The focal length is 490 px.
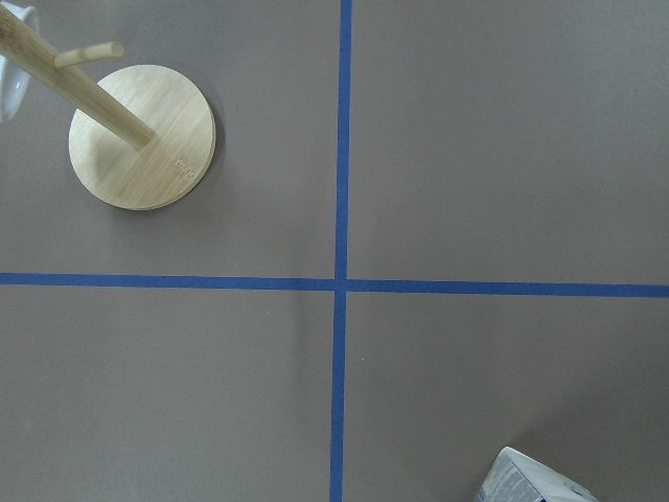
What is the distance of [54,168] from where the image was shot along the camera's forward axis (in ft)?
1.414

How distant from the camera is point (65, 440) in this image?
405 millimetres

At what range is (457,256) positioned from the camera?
1.313 feet

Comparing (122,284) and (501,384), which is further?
(122,284)

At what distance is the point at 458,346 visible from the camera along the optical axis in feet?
1.288

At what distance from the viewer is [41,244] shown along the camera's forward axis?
1.393ft

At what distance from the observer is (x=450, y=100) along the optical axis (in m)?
0.414

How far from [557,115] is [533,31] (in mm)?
77

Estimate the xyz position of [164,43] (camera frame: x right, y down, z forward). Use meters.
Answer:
(-0.153, -0.189, 0.437)

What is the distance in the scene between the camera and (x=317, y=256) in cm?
40.8

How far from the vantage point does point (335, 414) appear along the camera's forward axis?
0.393 meters

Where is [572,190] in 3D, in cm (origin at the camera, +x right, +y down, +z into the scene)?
(19.5, -5.2, 40.0)

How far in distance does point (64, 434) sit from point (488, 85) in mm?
463

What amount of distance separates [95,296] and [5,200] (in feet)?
0.403

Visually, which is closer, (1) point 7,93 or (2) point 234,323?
(1) point 7,93

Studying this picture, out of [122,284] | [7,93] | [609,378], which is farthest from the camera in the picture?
[122,284]

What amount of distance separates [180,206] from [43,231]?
0.407ft

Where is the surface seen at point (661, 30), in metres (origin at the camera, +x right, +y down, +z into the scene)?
(0.276, -0.189, 0.409)

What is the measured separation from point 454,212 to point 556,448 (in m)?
0.202

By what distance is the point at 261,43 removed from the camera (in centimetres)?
43.1

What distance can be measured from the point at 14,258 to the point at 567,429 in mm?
484

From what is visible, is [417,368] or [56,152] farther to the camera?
[56,152]

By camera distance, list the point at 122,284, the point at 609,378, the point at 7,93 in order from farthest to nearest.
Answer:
the point at 122,284 > the point at 609,378 > the point at 7,93
